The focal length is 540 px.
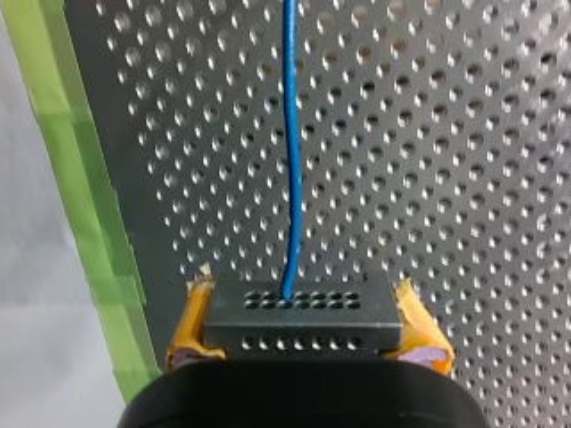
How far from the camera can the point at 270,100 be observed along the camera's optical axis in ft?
1.12

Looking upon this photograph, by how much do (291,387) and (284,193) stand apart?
29.0 cm

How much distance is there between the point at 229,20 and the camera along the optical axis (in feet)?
1.05

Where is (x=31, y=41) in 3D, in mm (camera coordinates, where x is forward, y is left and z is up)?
(343, 159, 108)

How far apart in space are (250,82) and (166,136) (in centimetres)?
6.8

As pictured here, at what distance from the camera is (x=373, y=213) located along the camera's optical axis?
36.0cm

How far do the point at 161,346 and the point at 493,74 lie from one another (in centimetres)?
31.8

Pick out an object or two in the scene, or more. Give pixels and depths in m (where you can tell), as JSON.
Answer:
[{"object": "blue cable", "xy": [293, 161]}, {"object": "black connector", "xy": [304, 320], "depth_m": 0.111}]

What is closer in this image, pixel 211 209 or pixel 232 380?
pixel 232 380

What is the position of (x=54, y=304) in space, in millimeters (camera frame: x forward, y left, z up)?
(440, 188, -74)

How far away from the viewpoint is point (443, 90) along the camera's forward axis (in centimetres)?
31.9

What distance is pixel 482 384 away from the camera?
16.06 inches

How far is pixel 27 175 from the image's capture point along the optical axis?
0.39m

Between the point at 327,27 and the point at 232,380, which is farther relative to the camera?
the point at 327,27

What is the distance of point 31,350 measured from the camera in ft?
1.54

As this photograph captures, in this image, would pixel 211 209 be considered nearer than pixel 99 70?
No

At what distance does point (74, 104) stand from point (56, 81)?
0.057ft

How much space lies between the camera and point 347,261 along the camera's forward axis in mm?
378
